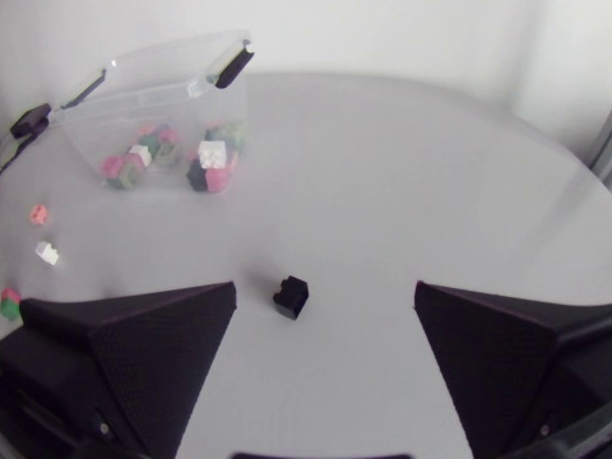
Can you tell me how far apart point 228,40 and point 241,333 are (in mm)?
378

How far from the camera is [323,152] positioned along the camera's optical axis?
1.395 feet

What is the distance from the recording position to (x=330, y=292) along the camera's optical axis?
29.6 centimetres

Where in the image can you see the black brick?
(292, 296)

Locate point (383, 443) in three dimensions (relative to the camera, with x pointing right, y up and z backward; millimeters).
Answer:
(64, -193, -201)

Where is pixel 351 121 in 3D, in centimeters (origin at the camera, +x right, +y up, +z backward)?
(7.6, 18.6, -47.2)

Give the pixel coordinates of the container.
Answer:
(124,77)

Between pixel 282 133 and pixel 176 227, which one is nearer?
pixel 176 227

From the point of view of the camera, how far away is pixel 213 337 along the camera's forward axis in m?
0.087

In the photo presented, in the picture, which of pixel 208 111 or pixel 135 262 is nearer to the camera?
pixel 208 111

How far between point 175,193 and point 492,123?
1.957 feet

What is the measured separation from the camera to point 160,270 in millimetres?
321

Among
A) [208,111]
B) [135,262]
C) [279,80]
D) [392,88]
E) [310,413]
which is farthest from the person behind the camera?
[279,80]

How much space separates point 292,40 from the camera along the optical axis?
0.551 metres

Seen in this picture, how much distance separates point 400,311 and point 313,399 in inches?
4.88

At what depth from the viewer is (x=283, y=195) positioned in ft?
1.239

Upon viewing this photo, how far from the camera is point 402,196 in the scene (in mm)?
365

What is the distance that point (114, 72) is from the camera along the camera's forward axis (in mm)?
368

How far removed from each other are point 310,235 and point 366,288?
92 mm
